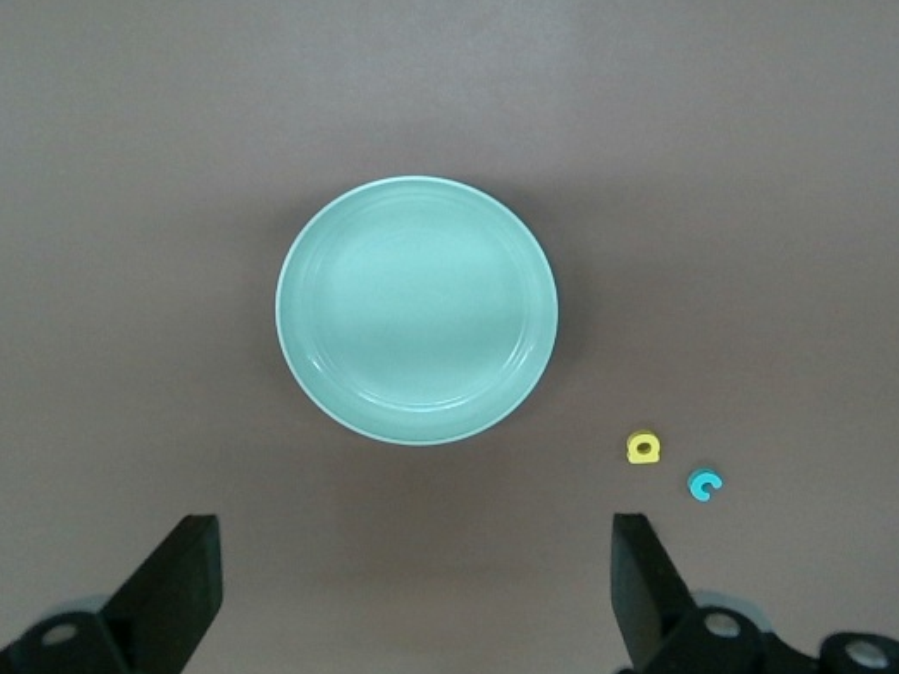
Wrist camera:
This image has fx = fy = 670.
(1) you need to point at the green plate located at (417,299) - up or down in your camera picture?
Solution: Up
(2) How much further along its pointing direction must the tool tip go to reach the level of the green plate?
Solution: 329 mm
(3) How far left or right should I steer the arm to line up with the green plate?
Solution: 21 mm left
